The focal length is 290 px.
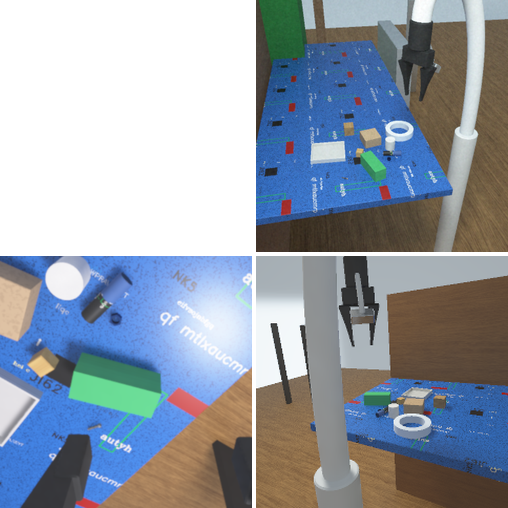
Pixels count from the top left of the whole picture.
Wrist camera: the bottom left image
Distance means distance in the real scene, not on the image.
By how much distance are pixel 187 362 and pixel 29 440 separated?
0.279 metres

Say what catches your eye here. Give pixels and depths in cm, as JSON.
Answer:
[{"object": "cylinder", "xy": [68, 276], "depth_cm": 27.2}, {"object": "block", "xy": [115, 386], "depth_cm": 33.8}, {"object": "cube", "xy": [43, 362], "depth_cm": 35.1}, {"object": "battery", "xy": [106, 298], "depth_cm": 30.4}, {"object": "bolt", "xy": [98, 425], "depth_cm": 43.0}, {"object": "nut", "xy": [114, 322], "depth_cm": 33.5}]

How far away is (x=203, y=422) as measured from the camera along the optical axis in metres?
1.576

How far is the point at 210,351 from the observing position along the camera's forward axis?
0.350 m

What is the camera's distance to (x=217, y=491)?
6.300 feet

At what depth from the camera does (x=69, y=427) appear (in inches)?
17.50

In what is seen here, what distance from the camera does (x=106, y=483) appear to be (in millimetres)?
518

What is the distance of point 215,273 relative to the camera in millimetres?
295

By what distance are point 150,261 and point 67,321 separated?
0.120 m

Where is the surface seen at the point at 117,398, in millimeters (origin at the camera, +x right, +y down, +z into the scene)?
(-10, 20, 349)

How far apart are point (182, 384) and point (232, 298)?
0.129 m

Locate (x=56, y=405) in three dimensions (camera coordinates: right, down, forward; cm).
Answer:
(-9.9, 3.4, 42.1)

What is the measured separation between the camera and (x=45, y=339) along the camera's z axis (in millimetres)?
360

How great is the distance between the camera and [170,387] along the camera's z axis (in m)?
0.387
